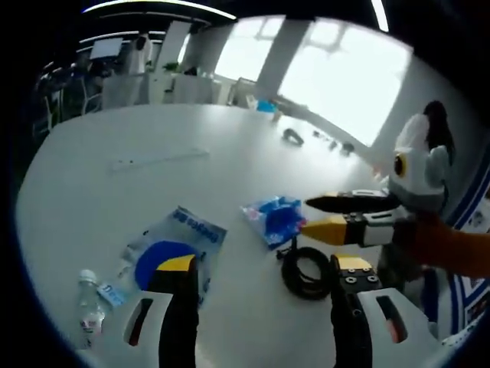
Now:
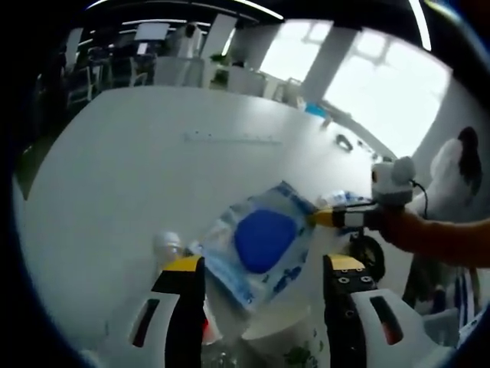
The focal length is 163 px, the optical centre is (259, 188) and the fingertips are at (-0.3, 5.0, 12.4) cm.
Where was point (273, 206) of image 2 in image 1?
[170, 235]
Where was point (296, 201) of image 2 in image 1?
[194, 225]
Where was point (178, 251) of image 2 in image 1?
[93, 287]
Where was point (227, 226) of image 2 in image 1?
[129, 264]
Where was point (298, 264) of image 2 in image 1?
[200, 293]
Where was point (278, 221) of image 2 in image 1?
[176, 249]
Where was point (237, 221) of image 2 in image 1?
[137, 258]
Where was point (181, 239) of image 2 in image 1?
[96, 276]
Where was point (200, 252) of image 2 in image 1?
[108, 293]
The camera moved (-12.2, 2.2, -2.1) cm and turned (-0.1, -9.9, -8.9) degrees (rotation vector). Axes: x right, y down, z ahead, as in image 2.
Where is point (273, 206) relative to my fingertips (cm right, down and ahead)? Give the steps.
Match in image 1: (170, 235)
Lens distortion: too large to triangulate
Depth: about 27.0 cm
Right of the camera = (x - centre x) * depth / focal length = (273 - 259) * 27.0 / 163 = 2.3 cm
Down from the camera = (y - centre y) * depth / focal length = (206 - 188) * 27.0 / 163 = 3.0 cm
From the fingertips = (right, down, depth) - fingertips = (2.3, 3.0, 27.0) - (-0.3, 5.0, 12.4) = (2.6, -2.0, 14.6) cm
Would the fingertips close on that exact spot? no
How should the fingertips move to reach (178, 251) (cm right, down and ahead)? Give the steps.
Match in image 1: (93, 287)
Lens distortion: too large to triangulate
Depth: about 13.9 cm
Right of the camera: about -8.2 cm
Down from the camera: about 6.3 cm
From the fingertips = (right, down, depth) - fingertips = (-8.2, 6.3, 13.9) - (-0.3, 5.0, 12.4) = (-7.9, 1.3, 1.5) cm
Would the fingertips close on that exact spot? no
